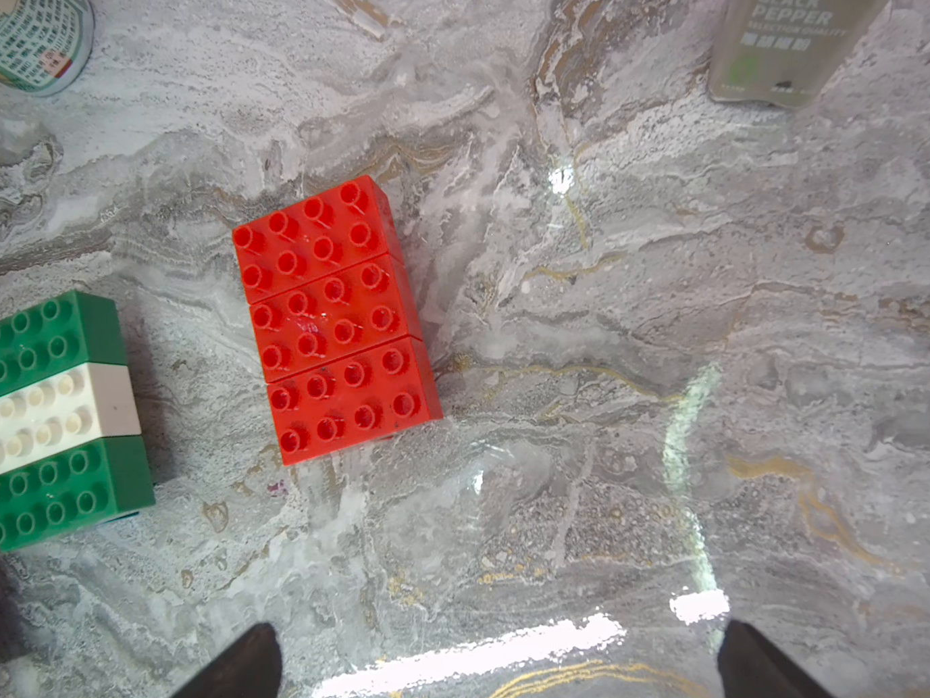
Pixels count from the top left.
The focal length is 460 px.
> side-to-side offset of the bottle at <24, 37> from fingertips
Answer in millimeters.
Looks like 239 millimeters left.
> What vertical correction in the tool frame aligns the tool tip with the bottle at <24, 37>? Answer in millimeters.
For the arm to point straight at the bottle at <24, 37>, its up/down shift in the gripper's frame is 134 millimeters up.
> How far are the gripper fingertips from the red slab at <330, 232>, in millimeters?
158 millimeters away.
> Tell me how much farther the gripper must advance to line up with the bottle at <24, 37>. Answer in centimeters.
Looks like 21.3 centimeters.
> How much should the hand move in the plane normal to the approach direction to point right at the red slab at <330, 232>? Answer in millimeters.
It's 69 millimeters left and 59 millimeters up in the gripper's frame.
